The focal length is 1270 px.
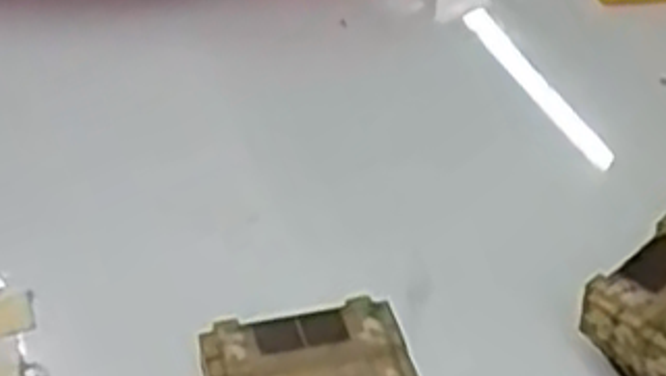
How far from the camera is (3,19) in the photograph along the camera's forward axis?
50.2 centimetres

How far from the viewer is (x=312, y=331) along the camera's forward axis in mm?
326

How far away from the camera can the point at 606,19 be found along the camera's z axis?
50.4cm

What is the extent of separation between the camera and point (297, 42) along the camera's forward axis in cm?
49.8

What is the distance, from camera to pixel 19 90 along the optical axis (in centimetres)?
50.5

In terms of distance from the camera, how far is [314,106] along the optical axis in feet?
1.605

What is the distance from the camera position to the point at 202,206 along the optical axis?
49.2 centimetres
